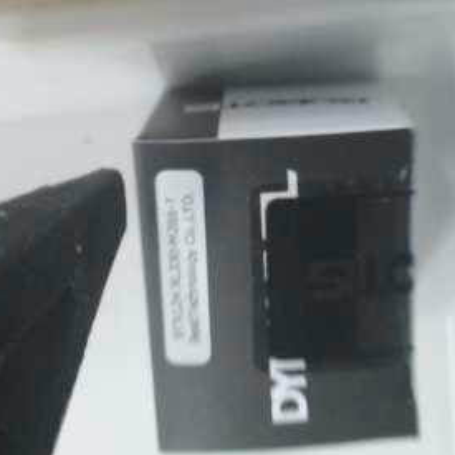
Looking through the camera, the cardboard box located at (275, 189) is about 17.7 cm away.
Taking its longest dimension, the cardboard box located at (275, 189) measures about 6.7 cm.
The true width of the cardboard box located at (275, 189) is 4.5 cm.
